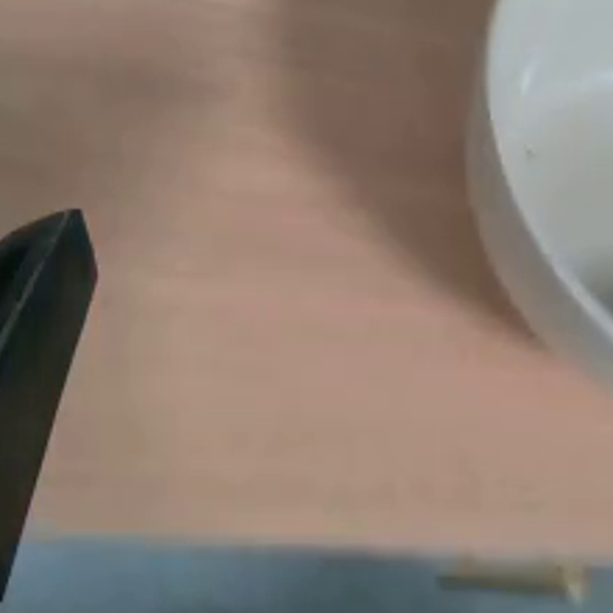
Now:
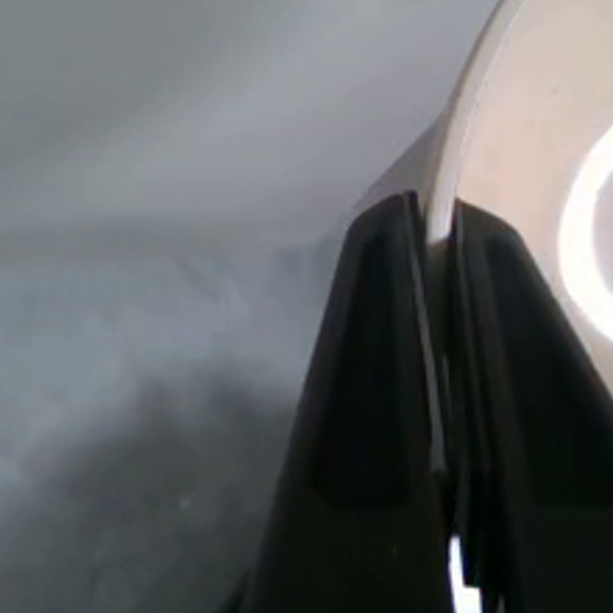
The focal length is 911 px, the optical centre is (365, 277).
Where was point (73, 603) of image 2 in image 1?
out of view
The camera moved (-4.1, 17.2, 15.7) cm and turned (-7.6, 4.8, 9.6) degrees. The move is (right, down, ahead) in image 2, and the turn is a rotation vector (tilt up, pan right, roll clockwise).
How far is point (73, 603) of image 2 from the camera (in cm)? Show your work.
Match in image 1: out of view, so can't triangulate
Depth by eye ≈ 71.1 cm
